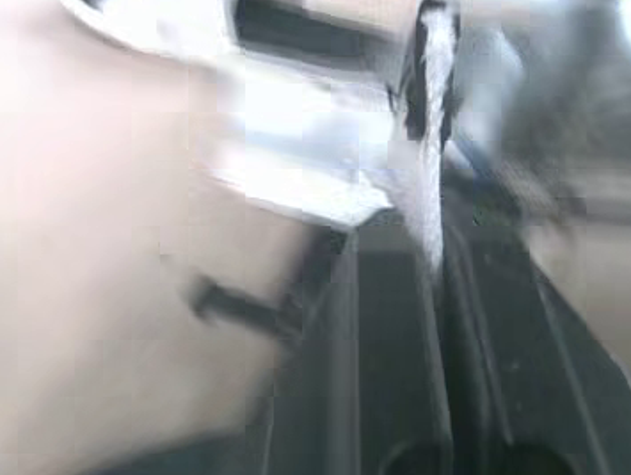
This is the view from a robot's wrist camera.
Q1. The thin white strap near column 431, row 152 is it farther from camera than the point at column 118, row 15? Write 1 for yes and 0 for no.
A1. 0

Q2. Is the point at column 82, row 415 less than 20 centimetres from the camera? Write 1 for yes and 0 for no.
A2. 0

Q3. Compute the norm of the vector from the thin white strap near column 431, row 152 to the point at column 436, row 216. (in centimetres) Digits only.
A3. 0.9

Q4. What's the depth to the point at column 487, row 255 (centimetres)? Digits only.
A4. 7.3

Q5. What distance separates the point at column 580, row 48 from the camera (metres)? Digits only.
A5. 0.228

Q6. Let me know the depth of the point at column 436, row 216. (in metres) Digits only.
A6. 0.078

